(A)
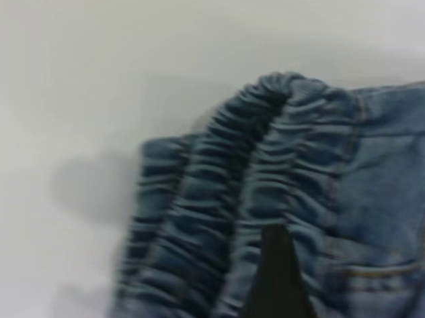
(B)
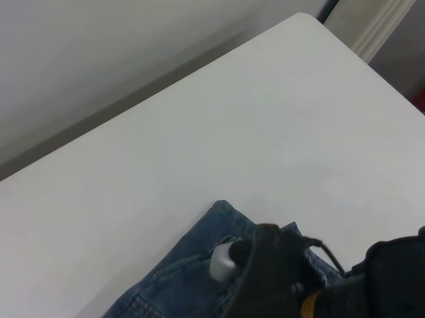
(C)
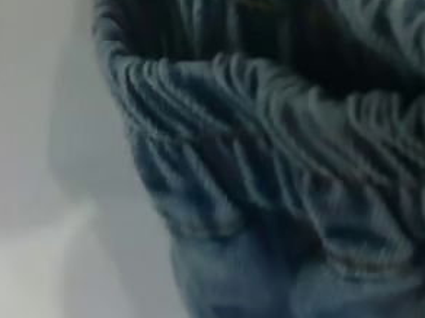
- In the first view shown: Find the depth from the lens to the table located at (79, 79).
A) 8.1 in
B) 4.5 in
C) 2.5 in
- A
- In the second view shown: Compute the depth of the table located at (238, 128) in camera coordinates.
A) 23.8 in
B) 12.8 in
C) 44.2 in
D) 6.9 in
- A
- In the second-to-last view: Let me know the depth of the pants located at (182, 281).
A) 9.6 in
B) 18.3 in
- B
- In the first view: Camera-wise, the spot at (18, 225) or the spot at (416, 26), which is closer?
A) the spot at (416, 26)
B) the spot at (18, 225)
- B
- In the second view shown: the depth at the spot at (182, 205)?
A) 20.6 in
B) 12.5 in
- A
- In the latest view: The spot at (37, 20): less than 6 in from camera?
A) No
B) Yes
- A
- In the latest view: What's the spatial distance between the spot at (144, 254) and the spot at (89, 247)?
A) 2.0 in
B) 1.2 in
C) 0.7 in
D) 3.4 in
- C
